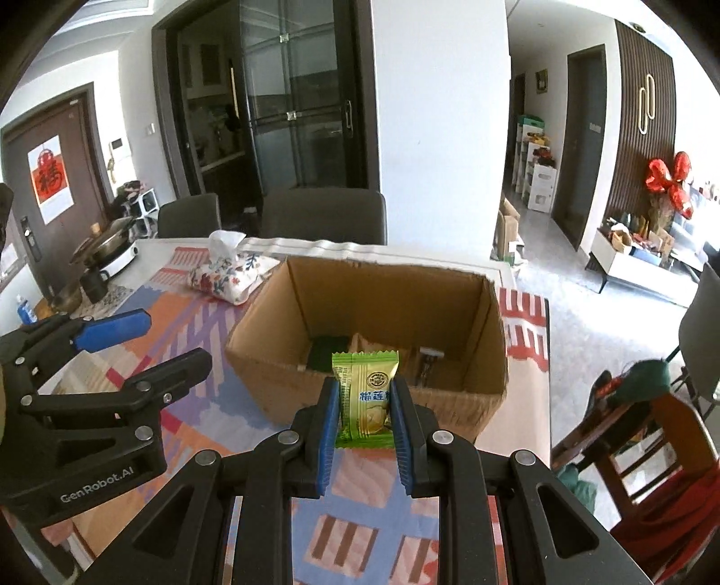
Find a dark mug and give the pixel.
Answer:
(92, 284)

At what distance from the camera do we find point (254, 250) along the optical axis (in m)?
0.637

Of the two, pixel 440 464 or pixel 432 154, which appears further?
pixel 432 154

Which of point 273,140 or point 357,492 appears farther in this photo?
point 273,140

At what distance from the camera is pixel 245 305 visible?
0.490m

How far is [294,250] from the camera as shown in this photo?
0.647m

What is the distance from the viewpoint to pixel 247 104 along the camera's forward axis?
3.837 feet

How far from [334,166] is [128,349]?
1326 millimetres

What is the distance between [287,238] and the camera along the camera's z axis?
0.729 metres

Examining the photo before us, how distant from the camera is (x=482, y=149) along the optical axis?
100.8 cm

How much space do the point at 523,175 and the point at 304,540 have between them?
13.273ft

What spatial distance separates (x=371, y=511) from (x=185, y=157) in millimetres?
2297

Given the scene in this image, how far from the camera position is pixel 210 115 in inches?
80.26

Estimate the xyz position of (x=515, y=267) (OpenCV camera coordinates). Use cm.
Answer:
(85.3, -23.6, 138.4)

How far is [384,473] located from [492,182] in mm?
1273

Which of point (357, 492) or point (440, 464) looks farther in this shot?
point (357, 492)

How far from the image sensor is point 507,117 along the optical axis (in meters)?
0.868

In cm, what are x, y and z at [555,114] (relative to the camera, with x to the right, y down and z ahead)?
(232.7, -238.5, 212.9)
